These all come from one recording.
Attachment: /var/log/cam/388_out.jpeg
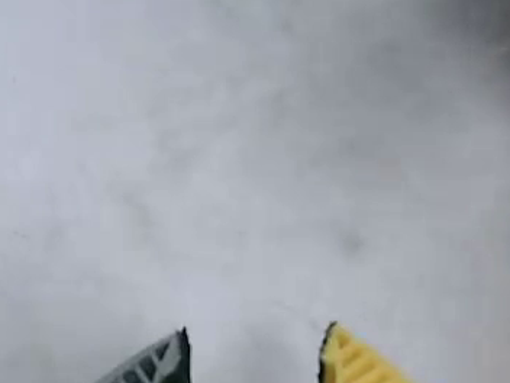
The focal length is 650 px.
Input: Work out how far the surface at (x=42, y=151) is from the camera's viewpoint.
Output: 234 mm
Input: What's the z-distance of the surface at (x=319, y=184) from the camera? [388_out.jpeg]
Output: 193 mm
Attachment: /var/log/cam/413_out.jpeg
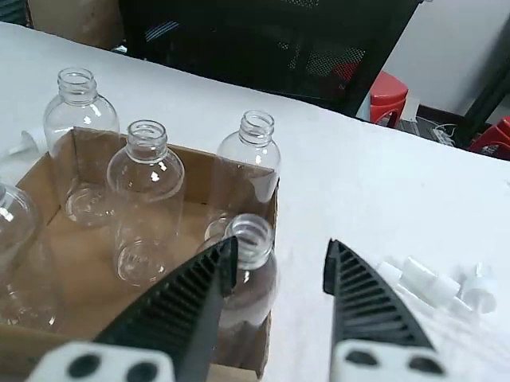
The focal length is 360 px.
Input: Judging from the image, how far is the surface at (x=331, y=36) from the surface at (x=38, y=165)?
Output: 505 mm
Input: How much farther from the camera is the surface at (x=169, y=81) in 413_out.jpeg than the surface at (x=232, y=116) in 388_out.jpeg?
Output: 273 mm
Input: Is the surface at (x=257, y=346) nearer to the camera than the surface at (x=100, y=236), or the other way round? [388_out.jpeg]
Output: the surface at (x=257, y=346)
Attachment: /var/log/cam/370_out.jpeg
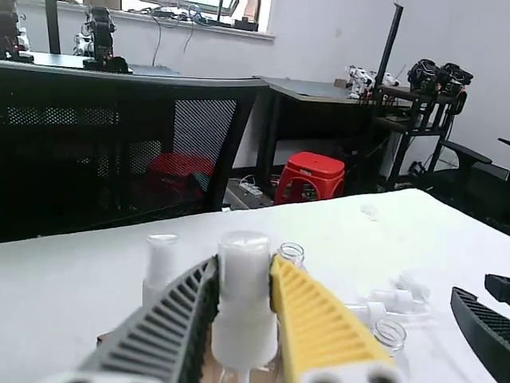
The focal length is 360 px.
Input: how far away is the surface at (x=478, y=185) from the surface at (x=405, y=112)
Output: 683 mm
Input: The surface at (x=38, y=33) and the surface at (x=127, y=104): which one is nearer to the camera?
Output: the surface at (x=127, y=104)
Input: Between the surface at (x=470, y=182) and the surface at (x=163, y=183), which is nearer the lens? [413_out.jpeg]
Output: the surface at (x=163, y=183)
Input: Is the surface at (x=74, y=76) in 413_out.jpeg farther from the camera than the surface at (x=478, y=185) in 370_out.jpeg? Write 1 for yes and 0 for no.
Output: 0
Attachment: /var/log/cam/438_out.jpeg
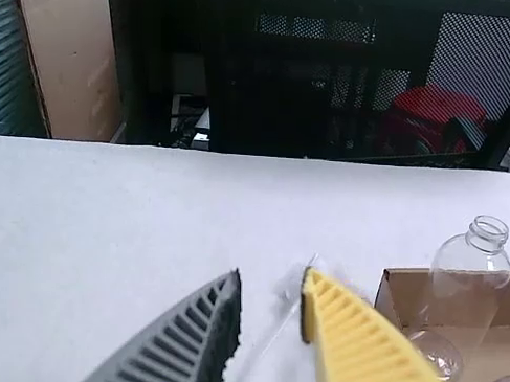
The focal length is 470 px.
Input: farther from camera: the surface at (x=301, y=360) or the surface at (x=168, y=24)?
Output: the surface at (x=168, y=24)
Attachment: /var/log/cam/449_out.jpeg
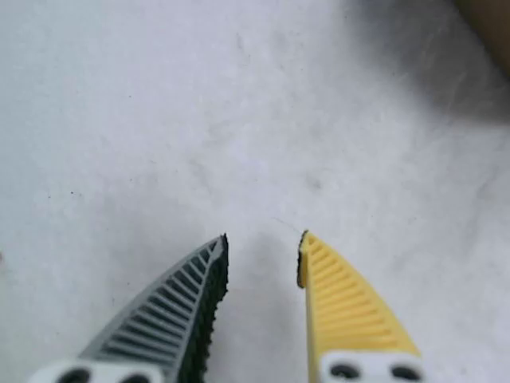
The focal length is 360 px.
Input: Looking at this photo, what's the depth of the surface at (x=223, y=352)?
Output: 185 mm
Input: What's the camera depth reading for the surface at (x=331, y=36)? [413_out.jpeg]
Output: 604 mm
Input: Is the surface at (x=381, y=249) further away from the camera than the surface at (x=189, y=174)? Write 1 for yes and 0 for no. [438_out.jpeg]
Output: 0
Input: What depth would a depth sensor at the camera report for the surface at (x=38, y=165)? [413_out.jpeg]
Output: 255 mm
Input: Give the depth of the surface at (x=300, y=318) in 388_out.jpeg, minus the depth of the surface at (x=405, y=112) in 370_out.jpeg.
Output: -1948 mm
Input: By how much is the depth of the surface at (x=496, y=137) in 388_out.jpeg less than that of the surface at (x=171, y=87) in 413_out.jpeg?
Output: 294 mm
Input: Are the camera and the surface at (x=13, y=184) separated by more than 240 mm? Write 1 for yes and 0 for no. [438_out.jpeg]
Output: 1
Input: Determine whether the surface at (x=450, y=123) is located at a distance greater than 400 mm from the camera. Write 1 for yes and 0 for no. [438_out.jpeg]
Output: 1
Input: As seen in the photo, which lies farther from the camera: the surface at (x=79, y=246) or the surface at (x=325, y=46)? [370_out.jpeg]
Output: the surface at (x=325, y=46)
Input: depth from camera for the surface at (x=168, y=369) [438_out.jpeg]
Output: 90 mm
